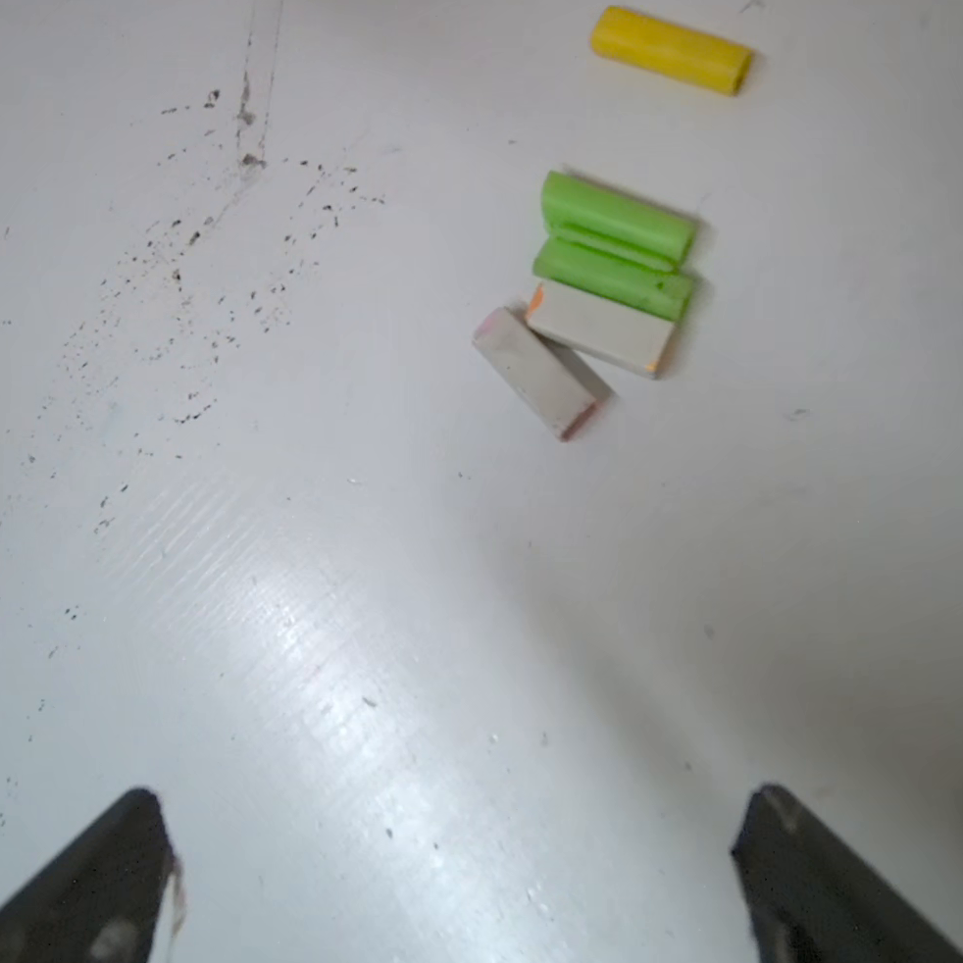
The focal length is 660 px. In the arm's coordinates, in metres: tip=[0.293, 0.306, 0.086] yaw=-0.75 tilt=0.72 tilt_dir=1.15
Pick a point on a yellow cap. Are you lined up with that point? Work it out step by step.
Yellow cap: at (681, 53)
Where the gripper would land if it went straight down: (532, 726)
Offset right in the image ≈ 0.048 m
Offset up in the image ≈ 0.164 m
Image right, in the arm's axes = (cos(yaw), sin(yaw)) = (cos(-0.75), sin(-0.75)) = (0.732, -0.682)
Image up, in the arm's axes = (-sin(yaw), cos(yaw)) = (0.682, 0.732)
Move = offset right * image right + offset up * image up = 0.048 * (0.732, -0.682) + 0.164 * (0.682, 0.732) = (0.147, 0.087) m
Goal = tip + move = (0.293, 0.306) + (0.147, 0.087) = (0.440, 0.393) m
Distance to move = sqrt(0.147^2 + 0.087^2) = 0.171 m
Lined up (within 0.02 m)? 0.171 >= 0.02, so no
